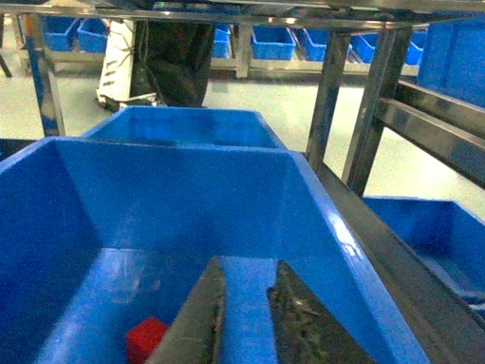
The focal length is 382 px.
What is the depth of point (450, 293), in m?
0.444
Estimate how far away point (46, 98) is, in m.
0.879
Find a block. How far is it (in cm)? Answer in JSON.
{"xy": [147, 340], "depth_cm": 36.7}
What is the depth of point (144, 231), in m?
0.565
